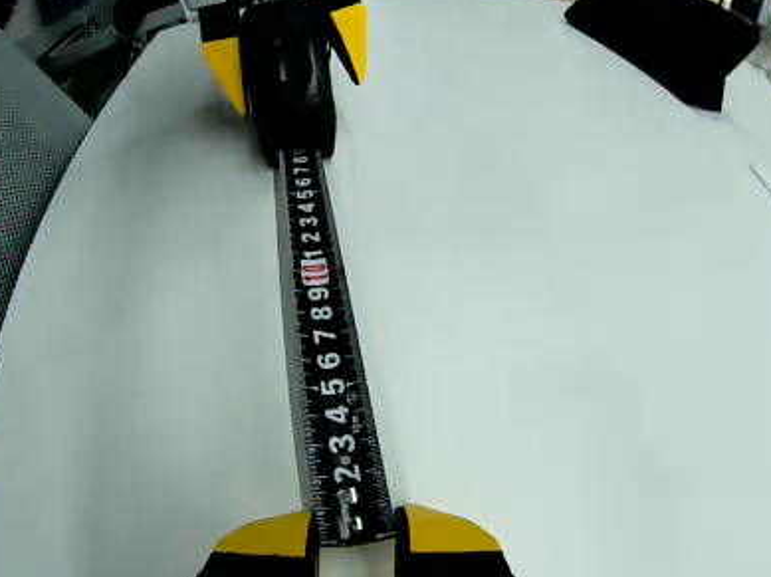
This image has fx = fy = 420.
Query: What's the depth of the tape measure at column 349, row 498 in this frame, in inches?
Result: The tape measure at column 349, row 498 sits about 4.4 in away.
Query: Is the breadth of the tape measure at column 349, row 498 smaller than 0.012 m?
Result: No
